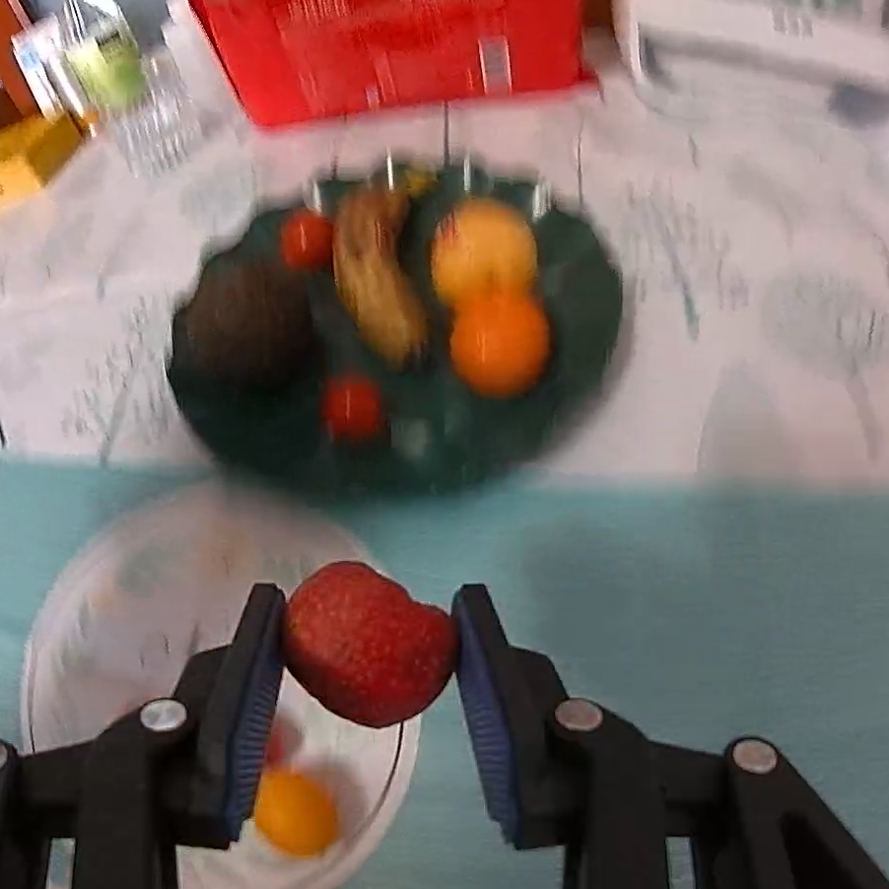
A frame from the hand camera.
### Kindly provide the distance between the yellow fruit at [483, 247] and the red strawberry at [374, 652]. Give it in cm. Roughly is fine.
22

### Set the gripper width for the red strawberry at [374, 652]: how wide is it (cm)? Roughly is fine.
3

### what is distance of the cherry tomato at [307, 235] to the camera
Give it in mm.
333

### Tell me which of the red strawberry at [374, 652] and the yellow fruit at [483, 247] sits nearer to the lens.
red strawberry

